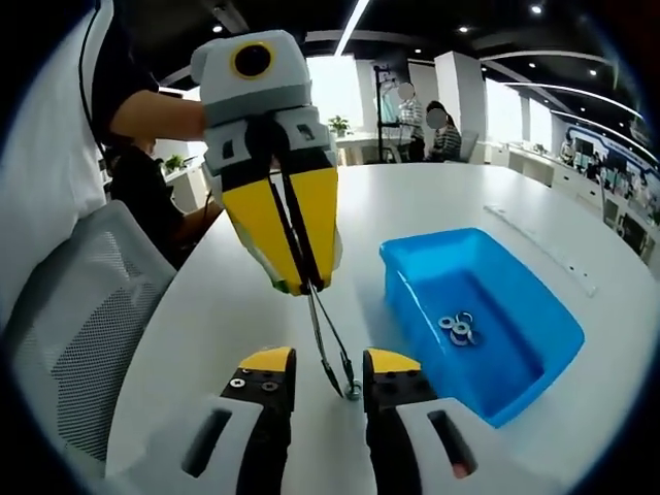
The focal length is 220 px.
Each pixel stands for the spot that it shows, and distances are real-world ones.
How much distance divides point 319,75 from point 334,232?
449.5 centimetres

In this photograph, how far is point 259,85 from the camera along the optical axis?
0.103m

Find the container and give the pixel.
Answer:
(535,356)

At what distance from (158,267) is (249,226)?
28.8 centimetres

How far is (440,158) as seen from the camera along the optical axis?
1.772 metres

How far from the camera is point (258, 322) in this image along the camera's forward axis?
18.8 centimetres

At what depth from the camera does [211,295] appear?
224 millimetres

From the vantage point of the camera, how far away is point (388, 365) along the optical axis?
0.284ft

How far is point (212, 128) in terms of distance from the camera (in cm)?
11.4

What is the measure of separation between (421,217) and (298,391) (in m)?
0.315

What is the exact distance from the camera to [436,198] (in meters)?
0.408

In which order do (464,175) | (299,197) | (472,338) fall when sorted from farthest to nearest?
1. (464,175)
2. (472,338)
3. (299,197)

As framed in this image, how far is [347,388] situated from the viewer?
0.130 m

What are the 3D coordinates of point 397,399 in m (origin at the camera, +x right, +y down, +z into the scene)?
(0.024, 0.054, 0.064)

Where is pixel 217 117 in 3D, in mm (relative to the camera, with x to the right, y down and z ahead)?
(-76, -90, 110)

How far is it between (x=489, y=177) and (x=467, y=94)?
12.478ft

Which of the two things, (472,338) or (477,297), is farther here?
(477,297)

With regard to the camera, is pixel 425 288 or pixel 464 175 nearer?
pixel 425 288
